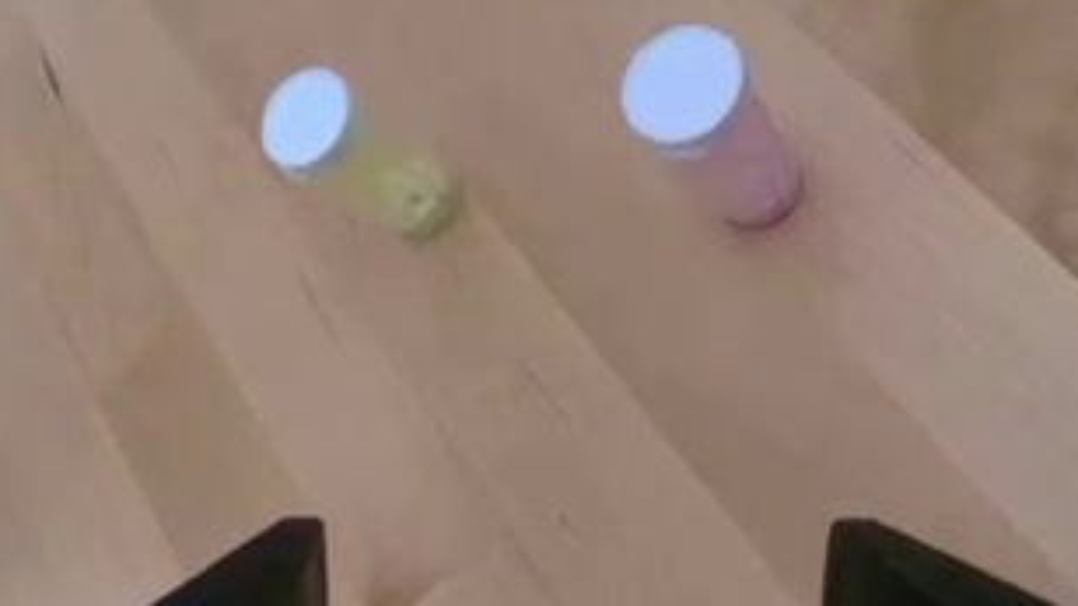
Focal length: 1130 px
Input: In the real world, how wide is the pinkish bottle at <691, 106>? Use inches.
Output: 0.9 inches
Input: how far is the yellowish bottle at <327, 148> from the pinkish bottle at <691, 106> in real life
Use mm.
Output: 90 millimeters
